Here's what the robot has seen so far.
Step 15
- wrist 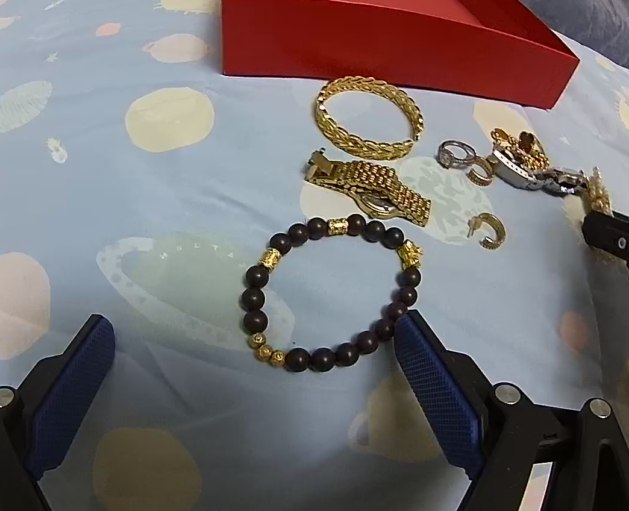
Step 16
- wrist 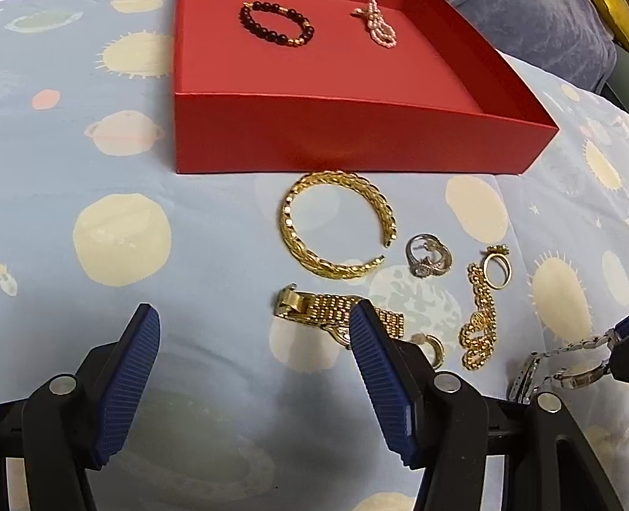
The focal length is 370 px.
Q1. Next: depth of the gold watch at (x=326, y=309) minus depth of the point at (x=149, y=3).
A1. roughly -8.7 cm

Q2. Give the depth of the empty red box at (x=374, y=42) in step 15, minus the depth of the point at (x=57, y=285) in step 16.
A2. 4.5 cm

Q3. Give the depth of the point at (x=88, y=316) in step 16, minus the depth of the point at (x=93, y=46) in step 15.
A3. -5.7 cm

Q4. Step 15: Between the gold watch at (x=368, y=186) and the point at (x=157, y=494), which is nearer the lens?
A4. the point at (x=157, y=494)

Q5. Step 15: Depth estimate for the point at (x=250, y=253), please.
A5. roughly 13.5 cm

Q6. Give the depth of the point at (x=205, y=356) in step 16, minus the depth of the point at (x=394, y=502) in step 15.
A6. 3.4 cm

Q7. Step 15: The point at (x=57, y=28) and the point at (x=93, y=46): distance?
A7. roughly 6.0 cm

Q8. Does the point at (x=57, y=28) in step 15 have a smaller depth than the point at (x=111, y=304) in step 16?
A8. no

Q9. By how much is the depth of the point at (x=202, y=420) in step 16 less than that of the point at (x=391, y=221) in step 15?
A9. 3.1 cm

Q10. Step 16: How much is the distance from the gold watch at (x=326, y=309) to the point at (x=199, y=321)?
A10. roughly 5.2 cm

